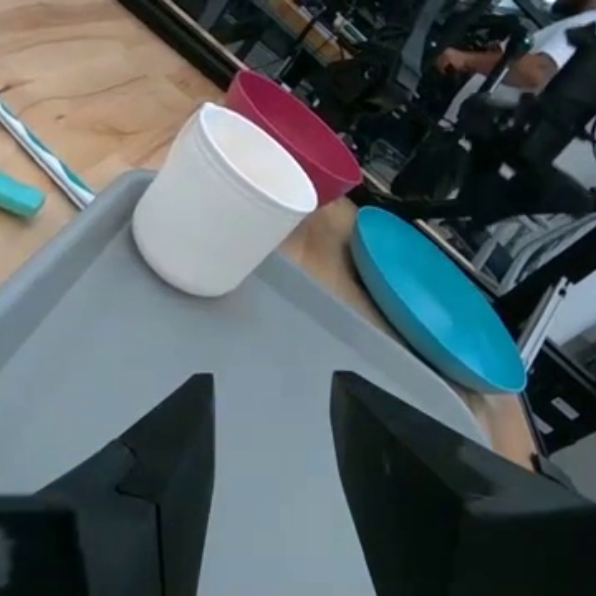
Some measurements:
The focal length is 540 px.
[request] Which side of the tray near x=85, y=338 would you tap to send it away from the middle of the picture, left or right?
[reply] right
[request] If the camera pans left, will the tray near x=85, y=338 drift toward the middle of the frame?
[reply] yes
